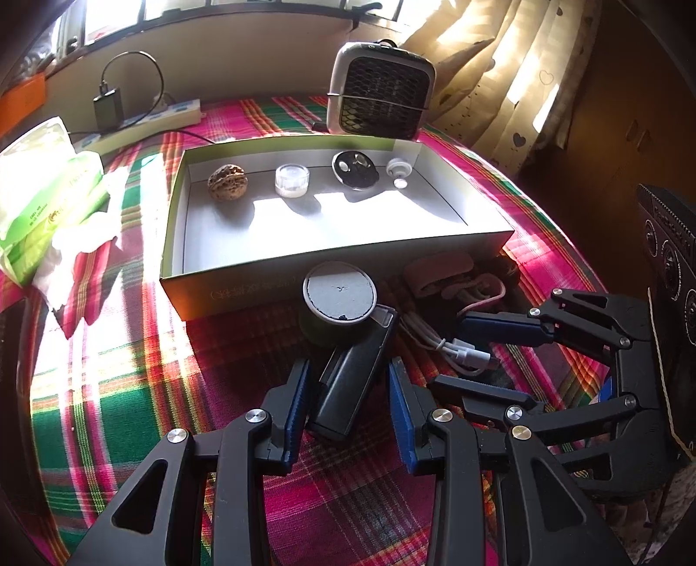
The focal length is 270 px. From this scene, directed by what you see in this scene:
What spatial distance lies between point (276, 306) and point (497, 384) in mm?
140

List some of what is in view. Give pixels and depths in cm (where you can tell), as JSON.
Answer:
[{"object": "open box", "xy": [244, 290], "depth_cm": 12.3}, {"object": "black oval disc", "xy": [355, 170], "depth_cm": 21.5}, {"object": "small heater", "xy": [381, 97], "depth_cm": 23.5}, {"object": "small white cap", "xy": [398, 169], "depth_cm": 23.4}, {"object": "walnut", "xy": [227, 182], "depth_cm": 16.6}, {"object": "small clear jar", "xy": [292, 180]}]

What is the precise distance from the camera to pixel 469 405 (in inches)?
4.22

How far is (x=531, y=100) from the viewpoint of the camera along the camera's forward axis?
0.509 m

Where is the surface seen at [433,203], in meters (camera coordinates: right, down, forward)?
(0.083, -0.089, 0.237)

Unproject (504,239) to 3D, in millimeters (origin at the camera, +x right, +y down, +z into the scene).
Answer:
(123, -45, 182)

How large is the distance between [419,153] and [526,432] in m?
0.281

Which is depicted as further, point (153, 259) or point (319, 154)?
point (319, 154)

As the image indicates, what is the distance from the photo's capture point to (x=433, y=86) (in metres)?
0.229

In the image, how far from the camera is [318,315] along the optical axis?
11.0 cm

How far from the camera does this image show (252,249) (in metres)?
0.162

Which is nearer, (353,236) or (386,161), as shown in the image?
(353,236)

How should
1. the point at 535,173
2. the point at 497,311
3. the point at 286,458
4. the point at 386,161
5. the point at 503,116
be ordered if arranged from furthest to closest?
the point at 535,173
the point at 503,116
the point at 386,161
the point at 497,311
the point at 286,458

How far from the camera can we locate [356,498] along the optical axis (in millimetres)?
95

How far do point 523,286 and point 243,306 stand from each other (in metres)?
0.219

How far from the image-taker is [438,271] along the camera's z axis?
15.4cm

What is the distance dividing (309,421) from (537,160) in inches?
42.52

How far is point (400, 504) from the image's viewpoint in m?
0.095
